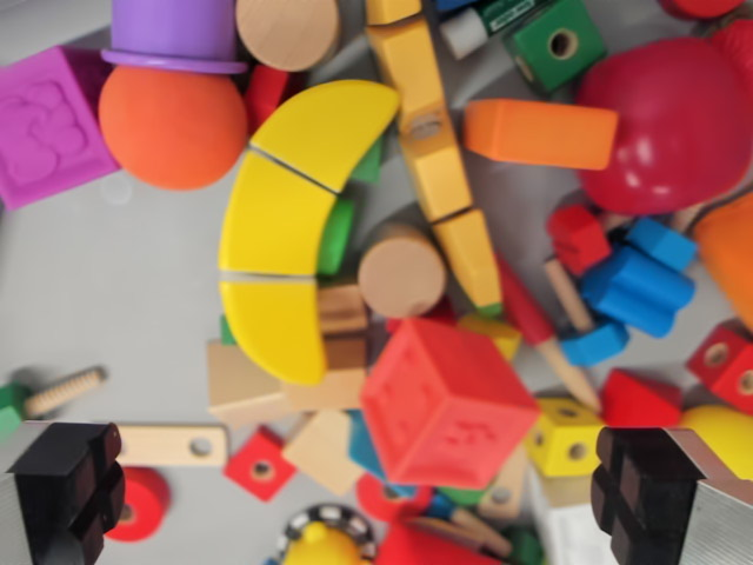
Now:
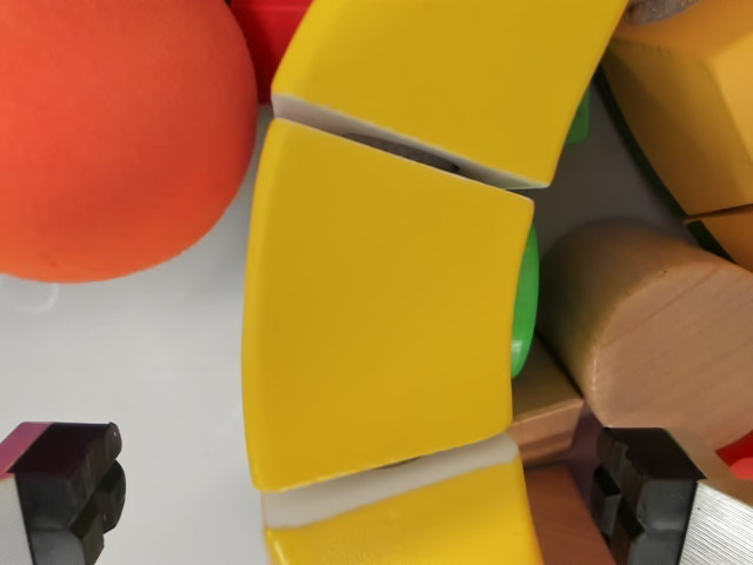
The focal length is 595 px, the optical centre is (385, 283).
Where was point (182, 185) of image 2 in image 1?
[215, 164]
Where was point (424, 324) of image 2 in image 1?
[287, 227]
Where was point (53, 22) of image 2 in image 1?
[189, 108]
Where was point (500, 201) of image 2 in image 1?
[321, 193]
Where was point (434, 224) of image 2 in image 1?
[296, 195]
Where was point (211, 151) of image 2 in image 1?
[227, 154]
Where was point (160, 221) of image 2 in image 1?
[205, 174]
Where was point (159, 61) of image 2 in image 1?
[218, 124]
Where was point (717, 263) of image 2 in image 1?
[415, 238]
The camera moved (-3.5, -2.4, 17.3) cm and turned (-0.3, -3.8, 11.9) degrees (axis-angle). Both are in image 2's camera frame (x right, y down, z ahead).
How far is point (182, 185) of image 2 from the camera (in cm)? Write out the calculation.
In image 1: (215, 164)
Lens distortion: small
Corrected for the turn = (215, 164) rotated by (0.3, 3.8, -11.9) degrees = (236, 196)
Shift in x = 236 - 182 = 54 px
Pixels from centre = 236 - 385 = -149 px
Depth = (focal length · move right - pixels from centre · move ahead) / shift = (595 · (-3.5) - (-149) · 17.3) / 54 = (-2082.5 - (-2577.7)) / 54 = 495.2 / 54 = 9.2 cm
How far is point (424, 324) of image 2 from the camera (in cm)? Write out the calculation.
In image 1: (287, 227)
Lens distortion: small
Corrected for the turn = (287, 227) rotated by (0.3, 3.8, -11.9) degrees = (317, 242)
Shift in x = 317 - 424 = -107 px
Pixels from centre = 317 - 385 = -68 px
Depth = (focal length · move right - pixels from centre · move ahead) / shift = (595 · (-3.5) - (-68) · 17.3) / (-107) = (-2082.5 - (-1176.4)) / (-107) = -906.1 / (-107) = 8.5 cm
